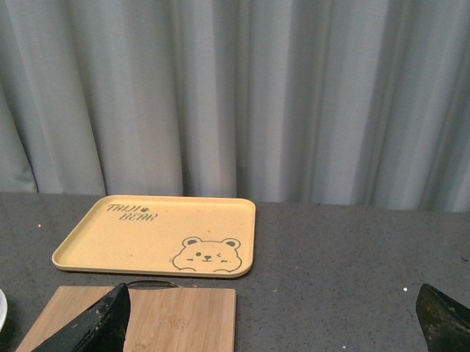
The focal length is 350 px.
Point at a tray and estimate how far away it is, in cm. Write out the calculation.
Position in the image: (200, 236)
Edges: (70, 233), (253, 238)
Apparent size = sqrt((253 - 70)^2 + (238 - 233)^2) = 183 px
Actual size: about 31.6 cm
Distance = focal length * actual size / apparent size = 350 * 31.6 / 183 = 60.4 cm
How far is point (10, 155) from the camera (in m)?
0.703
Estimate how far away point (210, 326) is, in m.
0.408
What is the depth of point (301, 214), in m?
0.680
